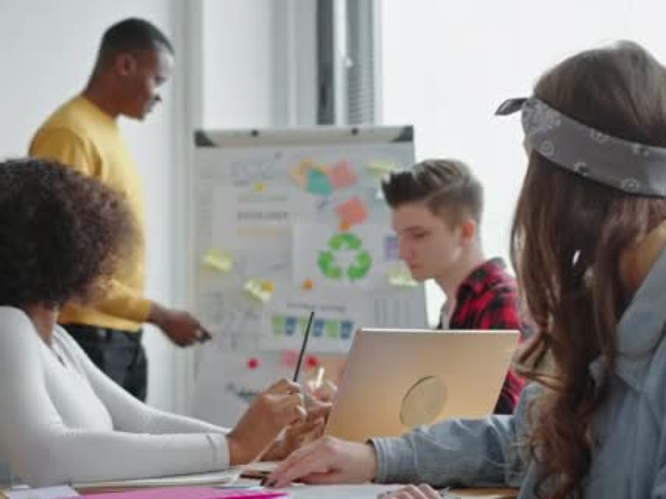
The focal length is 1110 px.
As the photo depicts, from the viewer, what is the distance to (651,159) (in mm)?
1118

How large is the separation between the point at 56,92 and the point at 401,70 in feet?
3.86

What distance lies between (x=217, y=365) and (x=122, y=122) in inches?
35.5

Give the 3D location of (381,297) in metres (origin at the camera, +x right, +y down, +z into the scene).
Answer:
(0.15, 0.14, 3.32)

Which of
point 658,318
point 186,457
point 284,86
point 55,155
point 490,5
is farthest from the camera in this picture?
point 284,86

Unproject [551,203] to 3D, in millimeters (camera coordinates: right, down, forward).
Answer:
(230, -48, 1162)

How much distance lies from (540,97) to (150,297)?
279 centimetres

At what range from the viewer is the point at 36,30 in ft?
11.3

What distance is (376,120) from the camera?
396 centimetres

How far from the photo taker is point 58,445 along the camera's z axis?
5.19 ft

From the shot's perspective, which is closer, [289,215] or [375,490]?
[375,490]

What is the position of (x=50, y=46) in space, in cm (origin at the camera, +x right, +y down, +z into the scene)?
(-89, -64, 350)

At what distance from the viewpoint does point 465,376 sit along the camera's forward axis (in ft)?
5.57

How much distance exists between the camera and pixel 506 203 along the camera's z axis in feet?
11.0

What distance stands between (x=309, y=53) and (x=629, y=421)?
10.5 feet

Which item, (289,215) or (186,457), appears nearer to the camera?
(186,457)

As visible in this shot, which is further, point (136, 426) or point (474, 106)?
point (474, 106)

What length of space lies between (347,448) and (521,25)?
2.23 meters

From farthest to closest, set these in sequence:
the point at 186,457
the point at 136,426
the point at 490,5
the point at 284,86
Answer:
the point at 284,86, the point at 490,5, the point at 136,426, the point at 186,457

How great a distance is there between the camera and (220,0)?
13.0 feet

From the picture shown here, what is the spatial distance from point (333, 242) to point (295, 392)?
169 cm

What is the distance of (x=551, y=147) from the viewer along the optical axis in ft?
3.80

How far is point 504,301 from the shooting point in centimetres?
230
